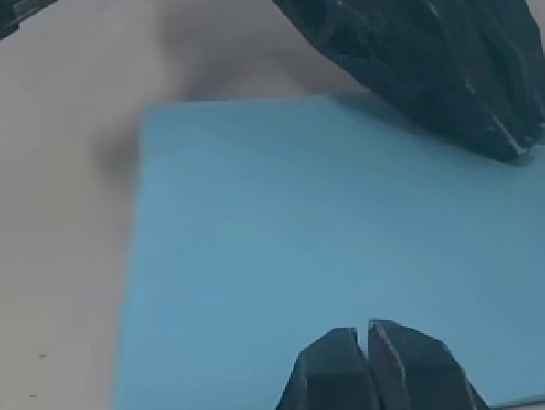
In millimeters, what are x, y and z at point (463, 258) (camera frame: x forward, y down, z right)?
(119, 9, 32)

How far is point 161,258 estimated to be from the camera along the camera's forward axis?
0.432ft

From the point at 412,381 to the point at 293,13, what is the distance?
8.4cm

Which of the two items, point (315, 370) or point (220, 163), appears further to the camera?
point (220, 163)

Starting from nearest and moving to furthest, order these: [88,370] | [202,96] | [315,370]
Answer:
1. [315,370]
2. [88,370]
3. [202,96]

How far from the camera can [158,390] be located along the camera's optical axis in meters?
0.112

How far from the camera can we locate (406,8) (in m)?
0.125

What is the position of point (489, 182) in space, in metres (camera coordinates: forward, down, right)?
(0.130, -0.004, 0.040)

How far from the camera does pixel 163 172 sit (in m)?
0.149

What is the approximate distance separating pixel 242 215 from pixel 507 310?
0.051m

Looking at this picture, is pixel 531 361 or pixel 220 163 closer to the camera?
pixel 531 361

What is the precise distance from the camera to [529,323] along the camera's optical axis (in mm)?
108

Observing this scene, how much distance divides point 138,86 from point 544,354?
11.3 centimetres

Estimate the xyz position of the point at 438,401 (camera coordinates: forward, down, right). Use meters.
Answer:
(0.070, 0.020, 0.017)

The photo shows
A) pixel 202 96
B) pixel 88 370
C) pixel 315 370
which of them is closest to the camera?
pixel 315 370

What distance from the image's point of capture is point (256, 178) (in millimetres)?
141

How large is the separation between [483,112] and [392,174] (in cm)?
2.0

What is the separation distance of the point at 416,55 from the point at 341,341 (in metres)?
0.063

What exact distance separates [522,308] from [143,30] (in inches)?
4.86

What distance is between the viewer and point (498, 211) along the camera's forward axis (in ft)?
0.411

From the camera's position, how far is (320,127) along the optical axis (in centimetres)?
14.8

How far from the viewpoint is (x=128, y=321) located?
124 mm

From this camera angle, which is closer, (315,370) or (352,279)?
(315,370)
